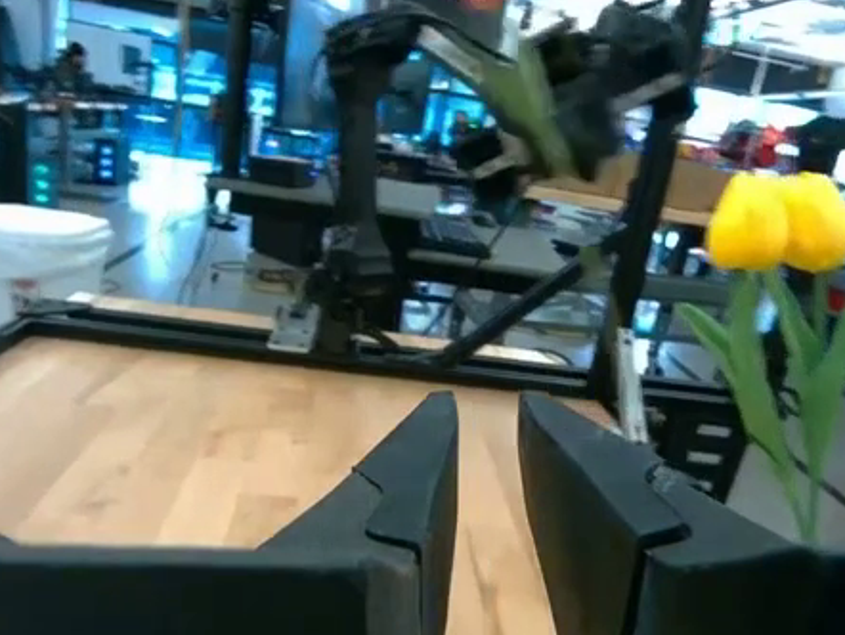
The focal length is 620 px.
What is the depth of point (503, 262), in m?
1.386
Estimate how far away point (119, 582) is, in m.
0.035
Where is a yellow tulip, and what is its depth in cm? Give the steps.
Pixel: (746, 230)
Opposite edges: (747, 173), (747, 268)
Span in the image = 268 − 173 = 95 px
Physical span ≈ 4.4 cm
Depth = focal length × physical span / span in the image = 620 × 4.4 / 95 = 28.7 cm
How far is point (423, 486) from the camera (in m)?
0.070
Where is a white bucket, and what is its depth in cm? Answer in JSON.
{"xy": [33, 247], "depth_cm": 219.4}
